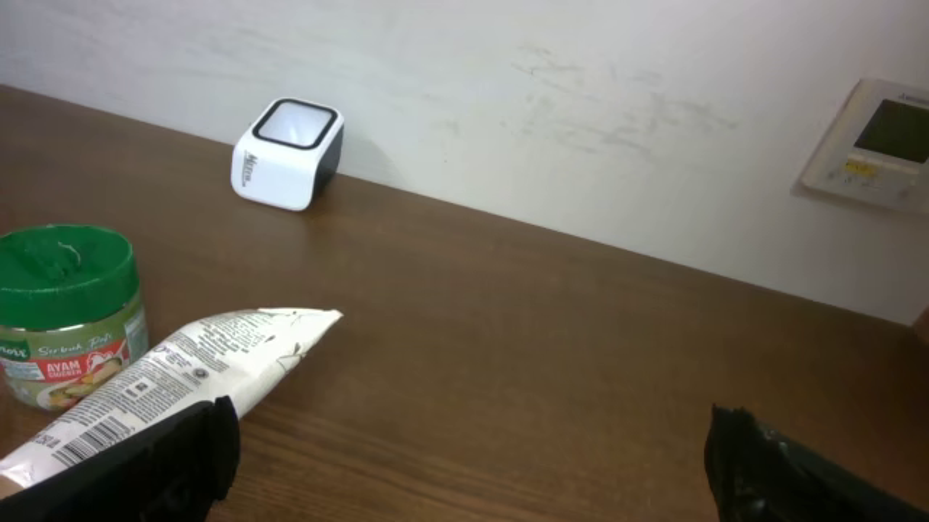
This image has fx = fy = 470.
For alignment with the green round lid, the direction of travel is left.
Along the tool axis, the green round lid sits beyond the tool tip by 13.5 centimetres.
